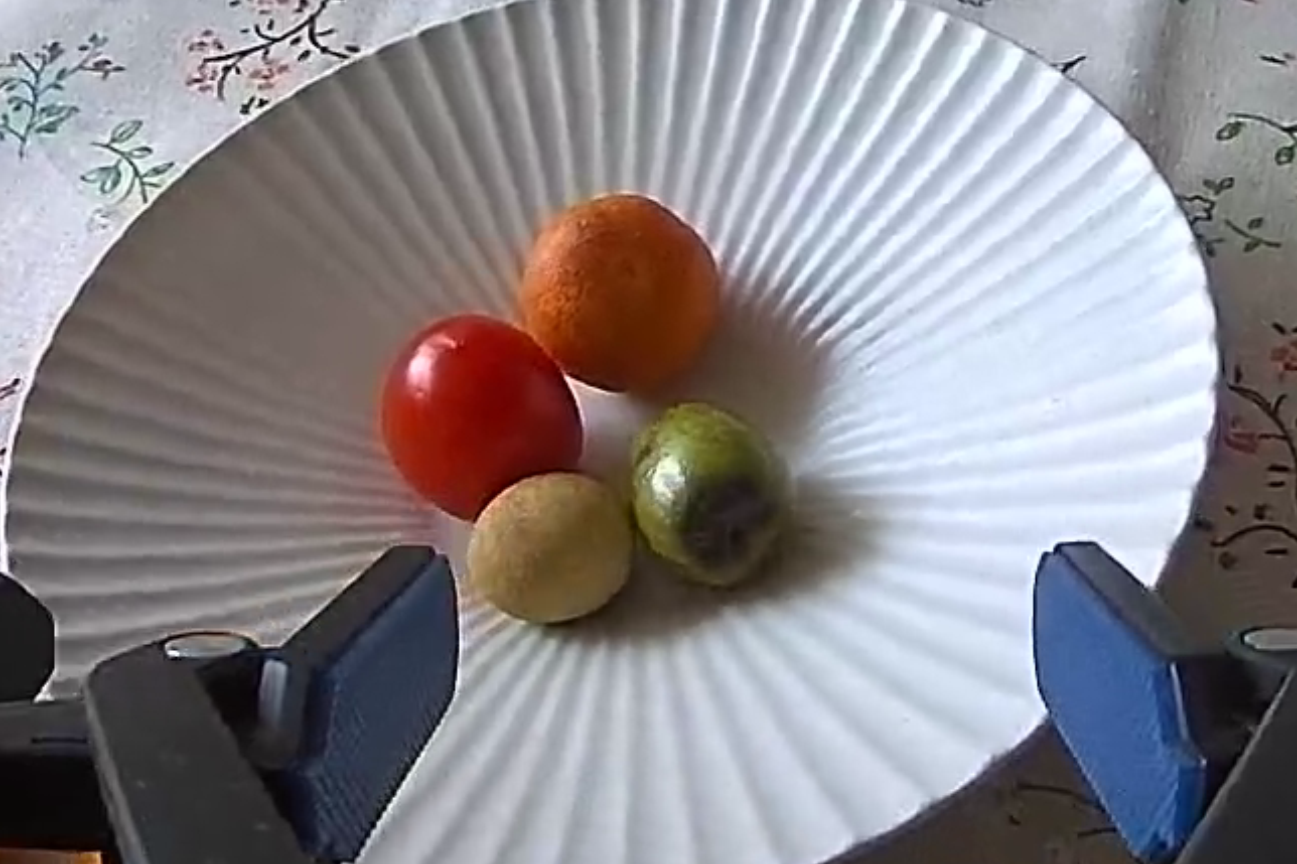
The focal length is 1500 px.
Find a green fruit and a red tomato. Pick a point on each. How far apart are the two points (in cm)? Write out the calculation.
Green fruit: pixel (705, 478), depth ≈ 23.3 cm
Red tomato: pixel (470, 415), depth ≈ 24.6 cm
Difference across the image ≈ 4.0 cm
Depth difference = 24.6 − 23.3 = 1.3 cm
Total distance = √(difference across the image² + depth difference²) = √(4.0² + 1.3²) = 4.2 cm
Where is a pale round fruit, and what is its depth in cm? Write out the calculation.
Location: (548, 550)
Edges: (476, 523), (628, 574)
Apparent size = √((628 − 476)² + (574 − 523)²) = 160 px
Actual size ≈ 2.6 cm
Depth = focal length × actual size / apparent size = 1500 × 2.6 / 160 = 24.4 cm
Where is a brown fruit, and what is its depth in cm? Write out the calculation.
Location: (615, 286)
Edges: (550, 222), (691, 363)
Apparent size = √((691 − 550)² + (363 − 222)²) = 199 px
Actual size ≈ 3.6 cm
Depth = focal length × actual size / apparent size = 1500 × 3.6 / 199 = 27.1 cm
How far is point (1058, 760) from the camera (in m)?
0.219
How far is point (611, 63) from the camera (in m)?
0.316
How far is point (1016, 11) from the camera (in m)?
0.360
